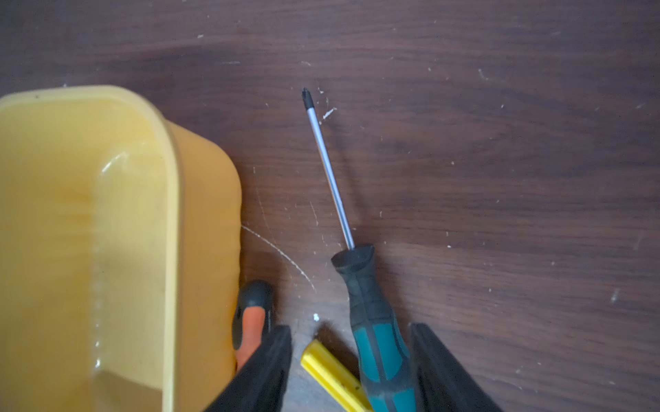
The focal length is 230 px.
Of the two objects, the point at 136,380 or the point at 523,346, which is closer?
the point at 523,346

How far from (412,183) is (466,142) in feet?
0.133

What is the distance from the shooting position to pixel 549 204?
0.451ft

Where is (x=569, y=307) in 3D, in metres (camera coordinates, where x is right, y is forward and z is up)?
(0.133, 0.134, -0.055)

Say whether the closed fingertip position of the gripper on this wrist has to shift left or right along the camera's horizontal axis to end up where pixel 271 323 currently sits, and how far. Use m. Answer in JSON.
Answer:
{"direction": "left", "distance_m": 0.048}

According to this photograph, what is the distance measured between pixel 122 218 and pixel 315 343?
19.3cm

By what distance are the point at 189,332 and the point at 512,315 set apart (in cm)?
18.1

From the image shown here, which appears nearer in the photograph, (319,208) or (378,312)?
(378,312)

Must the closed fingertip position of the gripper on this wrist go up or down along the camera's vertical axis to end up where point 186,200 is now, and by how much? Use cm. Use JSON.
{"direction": "up", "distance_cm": 5.4}

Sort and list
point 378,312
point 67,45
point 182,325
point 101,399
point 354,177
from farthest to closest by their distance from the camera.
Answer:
point 67,45 → point 101,399 → point 354,177 → point 378,312 → point 182,325

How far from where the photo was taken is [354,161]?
162mm

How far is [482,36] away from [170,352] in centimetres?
24.0

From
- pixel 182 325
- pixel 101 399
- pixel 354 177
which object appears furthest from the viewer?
pixel 101 399

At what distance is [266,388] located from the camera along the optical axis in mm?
72

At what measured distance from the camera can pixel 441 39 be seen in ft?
0.502

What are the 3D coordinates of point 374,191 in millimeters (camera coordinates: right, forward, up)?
(24, 159, 10)

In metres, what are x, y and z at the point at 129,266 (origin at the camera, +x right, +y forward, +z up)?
(-0.180, 0.196, -0.047)

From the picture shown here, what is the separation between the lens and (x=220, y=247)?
0.459ft

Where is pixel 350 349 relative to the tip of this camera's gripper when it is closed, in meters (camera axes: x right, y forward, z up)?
(0.006, 0.064, -0.041)

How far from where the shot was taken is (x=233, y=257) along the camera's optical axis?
0.505ft

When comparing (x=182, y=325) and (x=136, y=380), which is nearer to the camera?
(x=182, y=325)

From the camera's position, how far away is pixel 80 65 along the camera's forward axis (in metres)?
0.220

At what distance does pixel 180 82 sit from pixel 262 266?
0.160m

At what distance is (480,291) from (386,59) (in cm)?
15.5

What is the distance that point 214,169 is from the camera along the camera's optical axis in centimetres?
13.8

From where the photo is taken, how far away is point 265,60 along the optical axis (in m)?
0.177

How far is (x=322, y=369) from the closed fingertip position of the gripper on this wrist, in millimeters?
70
